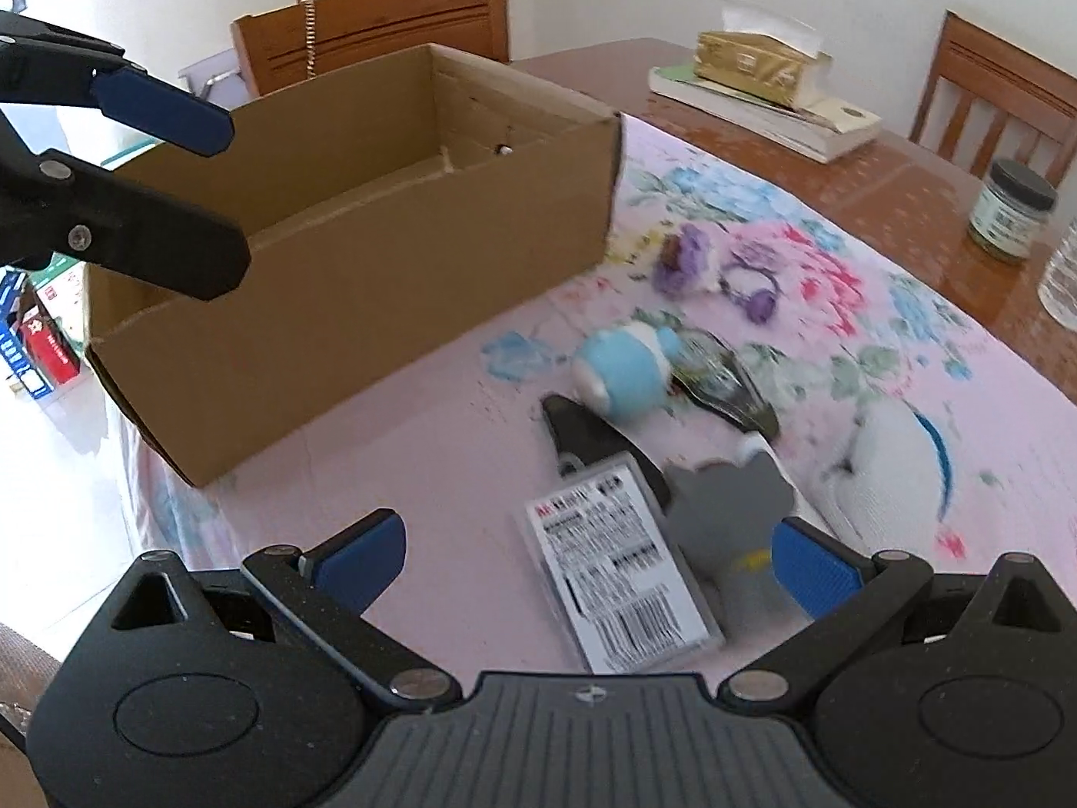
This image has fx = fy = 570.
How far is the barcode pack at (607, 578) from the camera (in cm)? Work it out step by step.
Real size ≈ 4.7 cm
Edge pixels: (560, 602), (669, 548)
Size in pixels = sqrt((669 - 560)^2 + (602 - 548)^2) = 122 px
Distance = focal length * real size / size in pixels = 570 * 4.7 / 122 = 22.0 cm
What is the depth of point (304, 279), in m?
0.220
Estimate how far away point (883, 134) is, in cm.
57.8
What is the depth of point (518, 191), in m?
0.277
